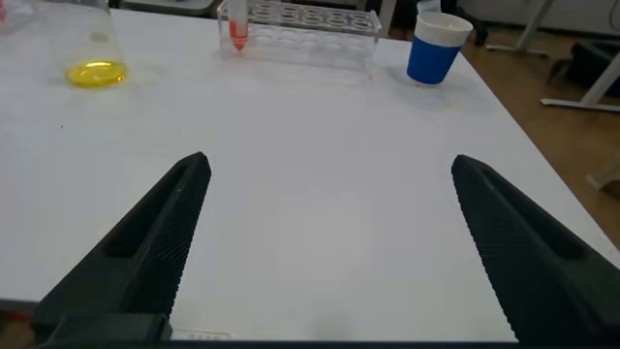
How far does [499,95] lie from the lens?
2.08 m

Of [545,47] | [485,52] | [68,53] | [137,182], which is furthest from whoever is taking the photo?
[545,47]

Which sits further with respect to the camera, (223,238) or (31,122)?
(31,122)

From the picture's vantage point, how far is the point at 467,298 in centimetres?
24.6

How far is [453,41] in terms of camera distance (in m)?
0.43

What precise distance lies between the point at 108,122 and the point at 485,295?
41.7cm

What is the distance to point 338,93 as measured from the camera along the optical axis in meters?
0.45

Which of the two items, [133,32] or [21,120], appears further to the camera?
[133,32]

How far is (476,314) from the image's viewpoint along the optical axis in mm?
237

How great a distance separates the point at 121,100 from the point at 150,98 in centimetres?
3.4

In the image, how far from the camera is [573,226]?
0.31 metres

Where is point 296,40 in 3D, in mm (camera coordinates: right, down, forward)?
(-16, -212, 482)

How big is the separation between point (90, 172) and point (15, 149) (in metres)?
0.09

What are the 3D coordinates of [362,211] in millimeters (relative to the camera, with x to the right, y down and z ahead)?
(53, 32, 300)

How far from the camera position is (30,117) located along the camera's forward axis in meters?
0.35

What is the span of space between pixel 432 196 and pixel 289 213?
0.491 feet

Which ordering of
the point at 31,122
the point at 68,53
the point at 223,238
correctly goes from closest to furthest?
the point at 223,238 < the point at 31,122 < the point at 68,53

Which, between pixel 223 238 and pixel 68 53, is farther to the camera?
pixel 68 53

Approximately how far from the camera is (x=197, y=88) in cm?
42.8

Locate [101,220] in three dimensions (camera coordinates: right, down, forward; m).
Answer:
(-0.175, 0.036, 0.264)

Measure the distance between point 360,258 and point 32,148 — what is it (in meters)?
0.34

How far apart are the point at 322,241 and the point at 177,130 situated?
8.46 inches

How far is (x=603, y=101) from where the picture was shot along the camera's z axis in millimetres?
2160
